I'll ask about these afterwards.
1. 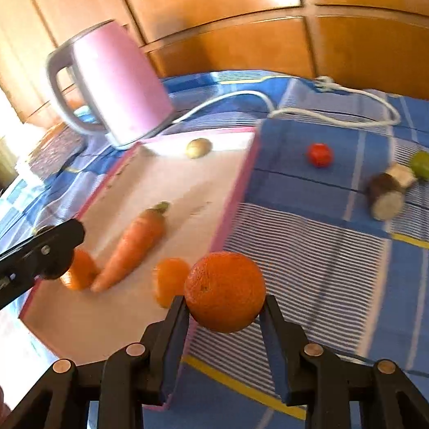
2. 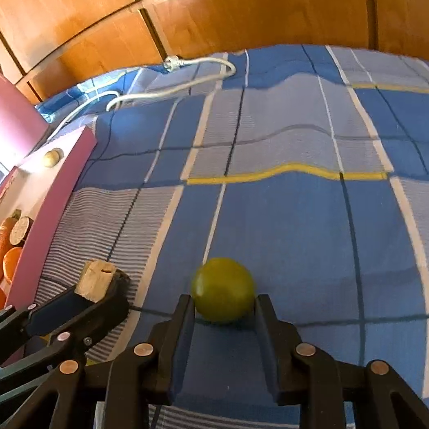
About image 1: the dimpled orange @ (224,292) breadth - 4 cm
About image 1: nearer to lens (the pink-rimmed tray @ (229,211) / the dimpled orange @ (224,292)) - the dimpled orange
